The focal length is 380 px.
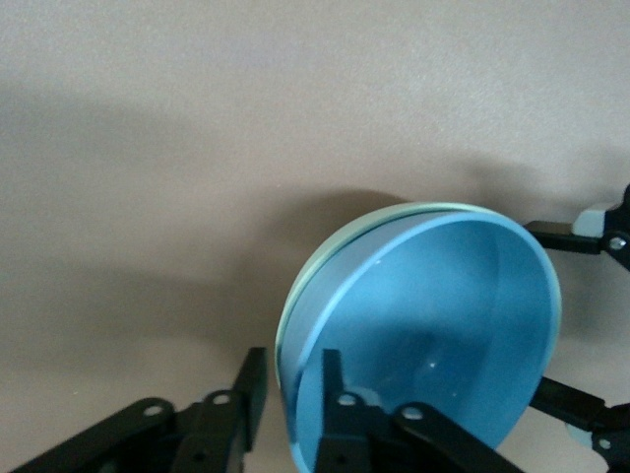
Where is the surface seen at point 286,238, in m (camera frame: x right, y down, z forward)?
(-0.016, -0.001, 0.199)

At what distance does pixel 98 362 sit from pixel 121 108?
0.440 ft

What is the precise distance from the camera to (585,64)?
0.631 feet

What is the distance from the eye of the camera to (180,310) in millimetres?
204

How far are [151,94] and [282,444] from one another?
209 mm

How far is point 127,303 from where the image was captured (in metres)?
0.20

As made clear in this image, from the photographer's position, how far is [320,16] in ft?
0.56

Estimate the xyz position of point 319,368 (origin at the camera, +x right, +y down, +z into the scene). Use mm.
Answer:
(1, 64, 192)

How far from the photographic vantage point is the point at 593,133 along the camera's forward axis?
20.4 centimetres

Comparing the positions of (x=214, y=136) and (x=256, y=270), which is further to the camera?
(x=256, y=270)

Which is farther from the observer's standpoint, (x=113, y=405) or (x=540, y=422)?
(x=540, y=422)

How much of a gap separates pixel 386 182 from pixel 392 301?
64mm

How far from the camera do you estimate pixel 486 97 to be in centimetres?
19.1

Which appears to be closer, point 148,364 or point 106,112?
point 106,112

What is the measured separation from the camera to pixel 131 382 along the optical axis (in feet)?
0.70

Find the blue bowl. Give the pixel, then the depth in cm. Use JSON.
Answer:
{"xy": [443, 325], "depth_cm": 21.3}

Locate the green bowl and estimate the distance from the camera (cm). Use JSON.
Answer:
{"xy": [320, 257], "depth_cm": 16.5}

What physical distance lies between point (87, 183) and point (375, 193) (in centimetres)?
14.0

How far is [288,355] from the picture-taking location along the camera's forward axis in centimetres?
14.7
